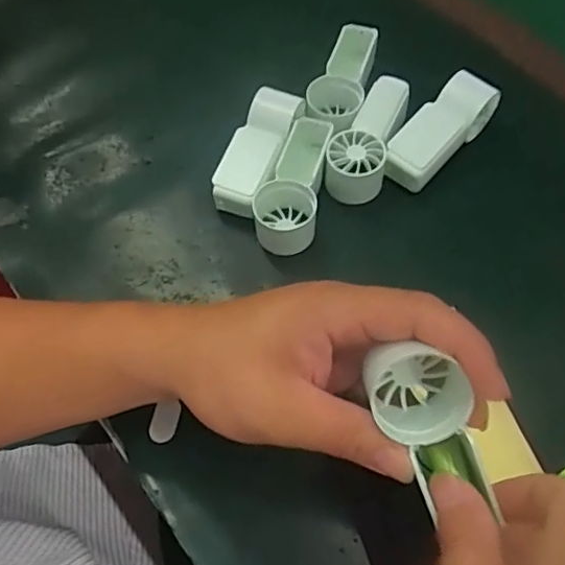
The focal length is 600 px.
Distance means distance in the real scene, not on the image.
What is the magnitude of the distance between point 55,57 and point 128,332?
0.332 m

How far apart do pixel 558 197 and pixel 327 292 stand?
11.36 inches

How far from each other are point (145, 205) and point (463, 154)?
0.764 ft

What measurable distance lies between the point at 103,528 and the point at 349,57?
400 millimetres

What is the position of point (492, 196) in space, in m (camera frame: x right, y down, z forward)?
(0.160, -0.065, 0.456)

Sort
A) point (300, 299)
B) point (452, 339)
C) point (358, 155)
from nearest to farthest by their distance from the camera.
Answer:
1. point (452, 339)
2. point (300, 299)
3. point (358, 155)

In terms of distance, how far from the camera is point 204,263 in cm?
40.2

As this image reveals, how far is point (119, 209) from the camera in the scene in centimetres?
42.8

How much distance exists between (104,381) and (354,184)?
204mm

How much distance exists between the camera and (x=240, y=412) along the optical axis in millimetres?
243

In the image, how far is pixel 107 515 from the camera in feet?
1.480

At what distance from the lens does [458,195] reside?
451mm

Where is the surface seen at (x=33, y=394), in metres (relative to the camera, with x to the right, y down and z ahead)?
(-0.120, 0.054, 0.288)

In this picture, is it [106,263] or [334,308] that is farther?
[106,263]

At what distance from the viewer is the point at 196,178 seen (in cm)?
42.8

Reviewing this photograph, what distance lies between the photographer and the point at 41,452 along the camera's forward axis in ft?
1.592

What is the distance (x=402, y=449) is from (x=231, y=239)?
0.686 ft

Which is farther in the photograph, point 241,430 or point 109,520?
point 109,520

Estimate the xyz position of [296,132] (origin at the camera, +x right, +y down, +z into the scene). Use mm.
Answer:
(9, -103, 411)

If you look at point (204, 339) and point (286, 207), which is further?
point (286, 207)

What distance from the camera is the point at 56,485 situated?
0.463 m

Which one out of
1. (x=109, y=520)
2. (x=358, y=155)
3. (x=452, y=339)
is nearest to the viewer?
(x=452, y=339)

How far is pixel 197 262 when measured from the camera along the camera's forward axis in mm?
401
